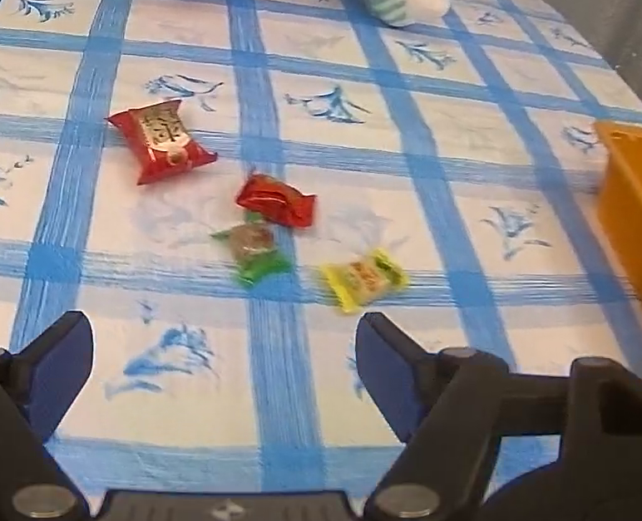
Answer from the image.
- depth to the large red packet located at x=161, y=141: 0.348 meters
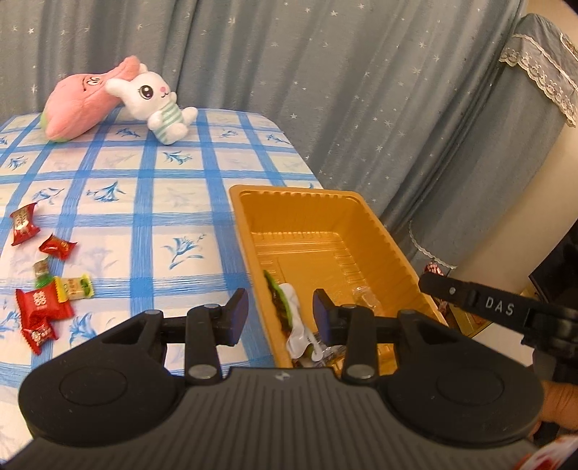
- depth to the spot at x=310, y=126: 0.860 meters
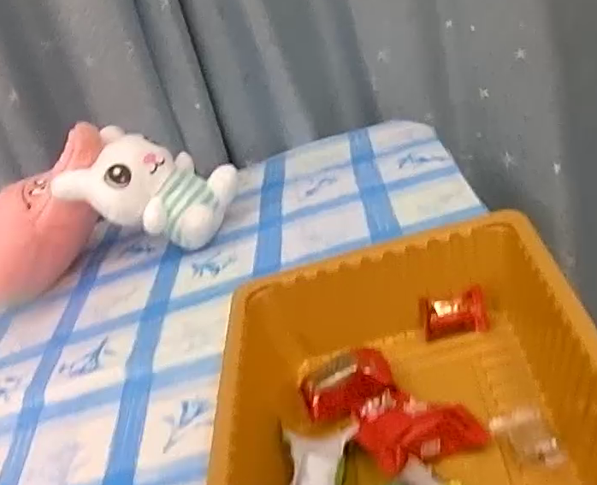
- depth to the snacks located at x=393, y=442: 0.338 meters
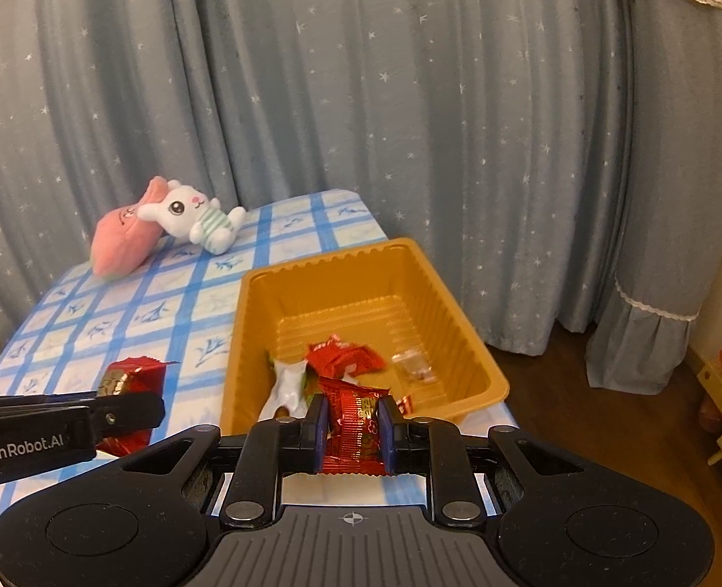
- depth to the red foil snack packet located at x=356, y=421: 0.128 meters
